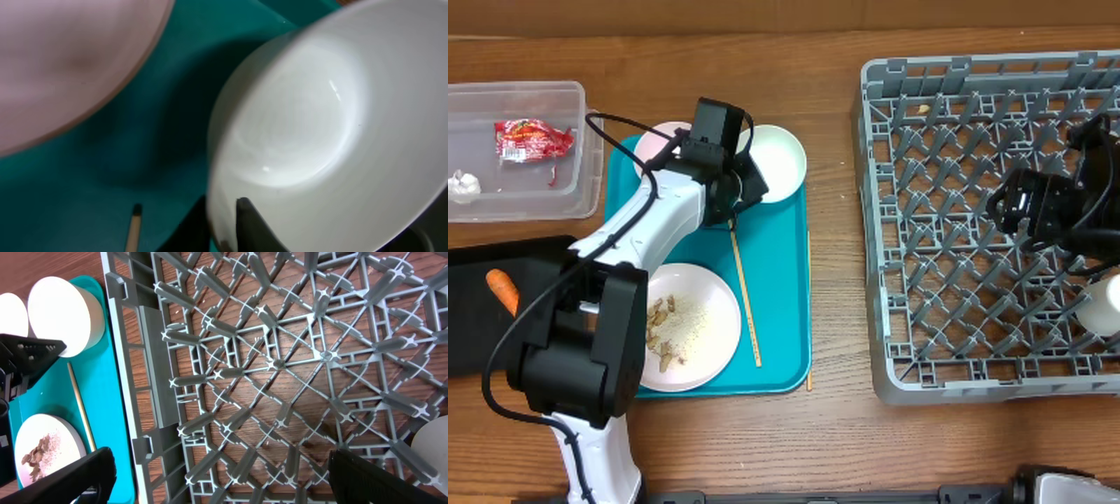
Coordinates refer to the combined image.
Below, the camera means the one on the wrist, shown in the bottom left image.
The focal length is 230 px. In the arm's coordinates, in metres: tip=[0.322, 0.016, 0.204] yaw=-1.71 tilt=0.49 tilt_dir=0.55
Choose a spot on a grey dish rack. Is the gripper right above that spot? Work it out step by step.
Grey dish rack: pixel (280, 363)
Spot straight below the gripper: (274, 396)
Error right in the image ≈ 0.008 m
Error up in the image ≈ 0.042 m
Image right, in the arm's axes = (cos(yaw), sin(yaw)) = (cos(-1.71), sin(-1.71)) = (-0.139, -0.990)
Image up, in the arm's axes = (-sin(yaw), cos(yaw)) = (0.990, -0.139)
Move = error right × image right + error up × image up = 0.008 × (-0.139, -0.990) + 0.042 × (0.990, -0.139) = (0.040, -0.014) m
New position = tip + move = (0.322, 0.016) + (0.040, -0.014) = (0.362, 0.002) m
Distance to move = √(0.040² + (-0.014)²) = 0.042 m
Lined up (within 0.02 m)? 0.042 ≥ 0.02, so no
